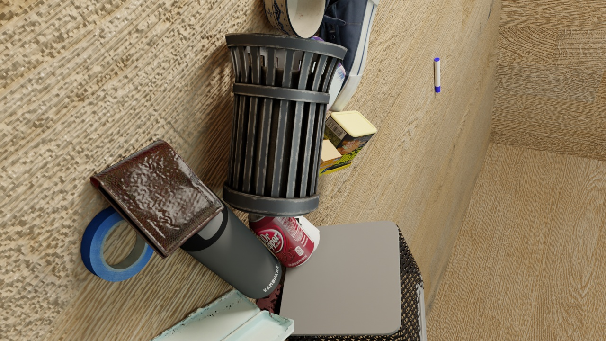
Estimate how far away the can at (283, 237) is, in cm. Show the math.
Opposite edges: (251, 229), (318, 230)
Actual span across the line of sight ≈ 10.8 cm
Apparent span = √((318 − 251)² + (230 − 229)²) = 67 px
Focal length ≈ 430 px
Depth = focal length × actual span / apparent span = 430 × 10.8 / 67 = 69.3 cm
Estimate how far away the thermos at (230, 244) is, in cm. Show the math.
Opposite edges: (204, 226), (274, 290)
Actual span across the line of sight ≈ 14.0 cm
Apparent span = √((274 − 204)² + (290 − 226)²) = 95 px
Depth = focal length × actual span / apparent span = 430 × 14.0 / 95 = 63.4 cm
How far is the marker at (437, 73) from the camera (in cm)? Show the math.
Opposite edges: (436, 57), (437, 93)
Actual span across the line of sight ≈ 13.0 cm
Apparent span = √((437 − 436)² + (93 − 57)²) = 36 px
Depth = focal length × actual span / apparent span = 430 × 13.0 / 36 = 155.3 cm
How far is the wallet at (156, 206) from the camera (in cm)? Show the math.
Opposite edges: (125, 157), (195, 234)
Actual span across the line of sight ≈ 11.9 cm
Apparent span = √((195 − 125)² + (234 − 157)²) = 104 px
Depth = focal length × actual span / apparent span = 430 × 11.9 / 104 = 49.2 cm
